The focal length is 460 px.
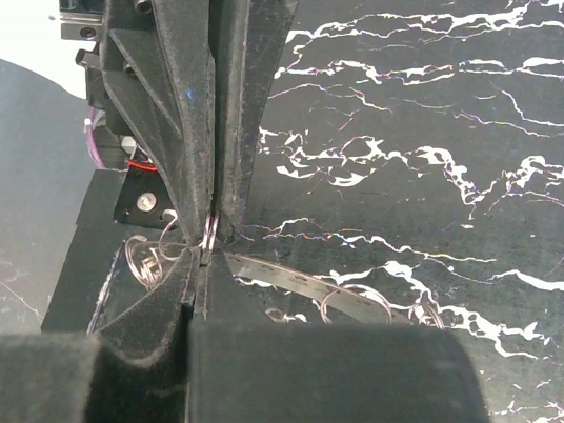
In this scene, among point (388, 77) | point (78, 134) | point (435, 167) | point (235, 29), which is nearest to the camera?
point (235, 29)

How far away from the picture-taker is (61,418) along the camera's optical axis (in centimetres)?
3.2

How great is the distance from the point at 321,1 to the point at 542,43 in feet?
0.704

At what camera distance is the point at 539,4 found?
446 millimetres

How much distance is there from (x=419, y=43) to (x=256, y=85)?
366mm

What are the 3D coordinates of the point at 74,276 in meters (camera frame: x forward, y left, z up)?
(0.419, 0.201, -0.063)

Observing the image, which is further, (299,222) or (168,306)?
(299,222)

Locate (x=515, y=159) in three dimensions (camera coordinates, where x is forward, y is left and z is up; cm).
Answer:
(39.1, -18.6, 4.2)

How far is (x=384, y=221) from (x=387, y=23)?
0.215m

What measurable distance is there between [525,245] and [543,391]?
0.334 feet

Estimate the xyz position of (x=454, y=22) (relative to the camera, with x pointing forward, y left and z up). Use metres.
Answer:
(0.456, -0.163, 0.182)

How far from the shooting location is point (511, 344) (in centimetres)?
33.9

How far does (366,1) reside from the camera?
1.601 feet

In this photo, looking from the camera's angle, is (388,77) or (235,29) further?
(388,77)

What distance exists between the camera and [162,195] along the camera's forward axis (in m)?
0.434

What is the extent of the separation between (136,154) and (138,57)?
328mm

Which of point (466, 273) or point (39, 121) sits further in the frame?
point (39, 121)

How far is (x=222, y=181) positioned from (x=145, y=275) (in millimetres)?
290

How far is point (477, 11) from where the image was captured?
0.456 m

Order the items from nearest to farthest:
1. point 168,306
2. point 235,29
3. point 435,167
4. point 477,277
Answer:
point 168,306 < point 235,29 < point 477,277 < point 435,167

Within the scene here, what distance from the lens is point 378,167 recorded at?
0.410 meters

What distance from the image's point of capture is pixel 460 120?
414 mm

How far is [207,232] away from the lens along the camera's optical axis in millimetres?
147
